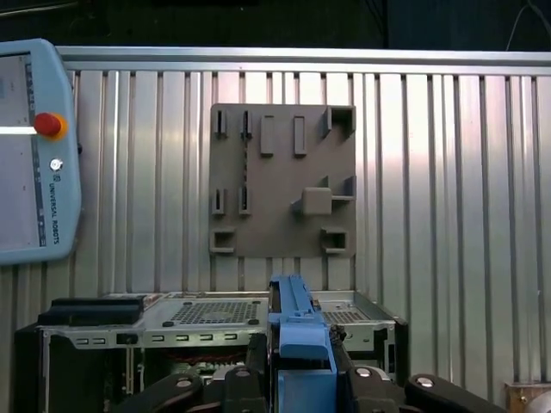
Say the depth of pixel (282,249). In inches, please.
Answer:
18.8 inches
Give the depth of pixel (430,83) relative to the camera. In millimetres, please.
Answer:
504 millimetres
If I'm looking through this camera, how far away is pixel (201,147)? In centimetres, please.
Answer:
48.4 centimetres
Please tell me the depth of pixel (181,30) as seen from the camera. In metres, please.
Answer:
1.310 metres
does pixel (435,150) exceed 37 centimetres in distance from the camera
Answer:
yes
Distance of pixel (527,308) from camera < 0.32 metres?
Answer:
no
